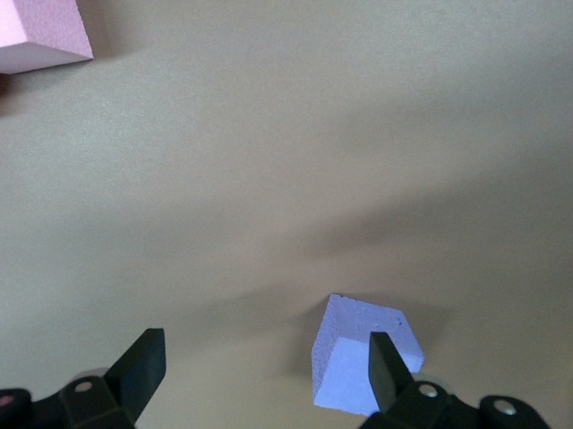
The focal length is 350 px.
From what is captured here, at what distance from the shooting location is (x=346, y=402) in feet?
0.794

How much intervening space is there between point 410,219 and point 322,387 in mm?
137

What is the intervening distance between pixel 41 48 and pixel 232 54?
109 mm

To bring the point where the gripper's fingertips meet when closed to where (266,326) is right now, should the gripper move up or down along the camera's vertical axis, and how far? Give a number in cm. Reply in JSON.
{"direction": "down", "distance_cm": 2.9}

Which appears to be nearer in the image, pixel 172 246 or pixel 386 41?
pixel 386 41

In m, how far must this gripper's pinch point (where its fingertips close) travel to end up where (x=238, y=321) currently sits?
0.134

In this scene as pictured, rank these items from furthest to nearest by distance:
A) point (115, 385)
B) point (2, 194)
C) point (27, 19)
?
point (2, 194)
point (27, 19)
point (115, 385)

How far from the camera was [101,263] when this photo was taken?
279 mm

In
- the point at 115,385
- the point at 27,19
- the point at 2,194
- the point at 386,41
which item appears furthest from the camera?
the point at 2,194

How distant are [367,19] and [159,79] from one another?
145 millimetres

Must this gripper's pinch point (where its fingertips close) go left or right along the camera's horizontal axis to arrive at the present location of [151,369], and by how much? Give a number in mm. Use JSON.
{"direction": "left", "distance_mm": 44}

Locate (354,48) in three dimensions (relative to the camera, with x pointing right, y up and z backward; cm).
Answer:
(4.3, 11.3, -22.9)

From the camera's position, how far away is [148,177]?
25.8cm

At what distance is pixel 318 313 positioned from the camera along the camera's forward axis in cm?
28.8

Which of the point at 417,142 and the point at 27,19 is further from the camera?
the point at 417,142

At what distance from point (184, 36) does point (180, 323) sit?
222mm

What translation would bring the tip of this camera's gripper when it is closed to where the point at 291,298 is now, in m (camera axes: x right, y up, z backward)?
(0.012, -0.004, -0.120)

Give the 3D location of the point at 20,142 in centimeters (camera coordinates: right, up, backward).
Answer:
(-19.8, 5.6, -25.2)

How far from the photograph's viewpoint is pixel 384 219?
26.3 cm

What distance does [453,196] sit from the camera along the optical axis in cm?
25.7

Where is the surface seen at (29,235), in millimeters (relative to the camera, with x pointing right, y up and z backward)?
(-206, -14, -273)

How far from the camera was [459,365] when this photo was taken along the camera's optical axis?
0.300m

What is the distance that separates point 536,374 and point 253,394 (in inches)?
9.84

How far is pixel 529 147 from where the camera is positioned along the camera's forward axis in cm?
24.5

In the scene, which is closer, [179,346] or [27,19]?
[27,19]

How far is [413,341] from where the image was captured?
24.6cm

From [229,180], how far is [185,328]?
135 millimetres
